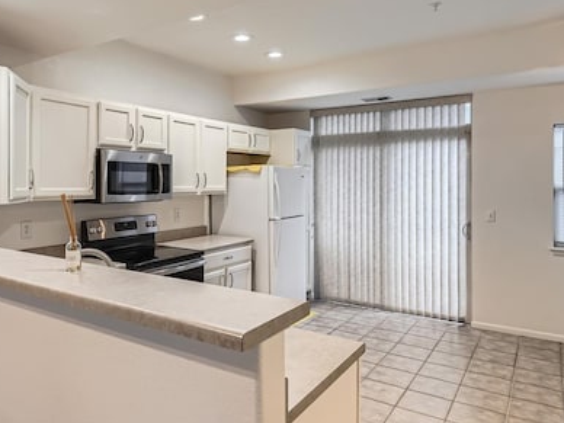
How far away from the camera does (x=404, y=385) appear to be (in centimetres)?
344

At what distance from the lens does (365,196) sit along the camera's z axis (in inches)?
211

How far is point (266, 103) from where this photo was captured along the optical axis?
500cm

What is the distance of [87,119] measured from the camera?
2943 millimetres

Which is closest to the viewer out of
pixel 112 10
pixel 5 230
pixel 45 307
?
pixel 45 307

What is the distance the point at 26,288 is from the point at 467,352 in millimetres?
3894

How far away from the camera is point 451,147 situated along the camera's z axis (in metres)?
4.91

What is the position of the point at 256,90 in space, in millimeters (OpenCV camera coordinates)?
(-302, -1351, 4951)

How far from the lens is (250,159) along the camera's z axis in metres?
5.26

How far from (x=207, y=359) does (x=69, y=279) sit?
0.50m

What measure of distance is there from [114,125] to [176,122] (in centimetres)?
73

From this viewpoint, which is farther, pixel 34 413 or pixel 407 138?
pixel 407 138

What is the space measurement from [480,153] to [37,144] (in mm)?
4082

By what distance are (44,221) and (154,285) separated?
228cm

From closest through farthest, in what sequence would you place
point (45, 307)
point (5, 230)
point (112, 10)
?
point (45, 307), point (112, 10), point (5, 230)

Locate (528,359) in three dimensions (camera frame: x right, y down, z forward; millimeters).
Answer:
(1992, 1211, 4077)

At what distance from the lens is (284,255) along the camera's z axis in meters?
4.80

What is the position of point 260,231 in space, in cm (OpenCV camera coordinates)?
(-24, 20, 459)

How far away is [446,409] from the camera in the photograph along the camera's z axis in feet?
10.2

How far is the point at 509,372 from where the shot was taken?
378 cm

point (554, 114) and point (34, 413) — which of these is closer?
point (34, 413)

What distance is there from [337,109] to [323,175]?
2.64 feet

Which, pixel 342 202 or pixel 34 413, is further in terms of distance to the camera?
pixel 342 202
